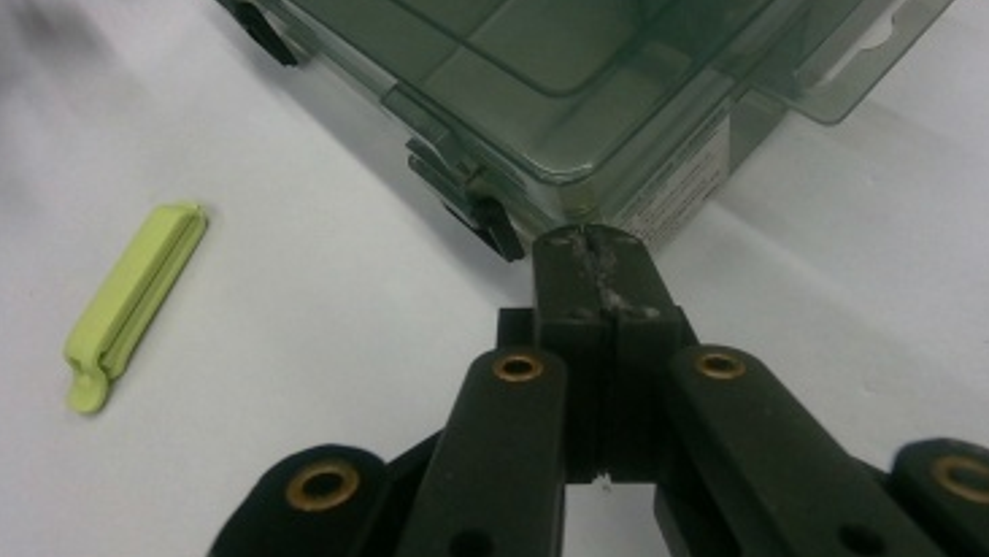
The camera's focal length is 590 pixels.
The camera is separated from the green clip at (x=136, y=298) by 16.7 centimetres.
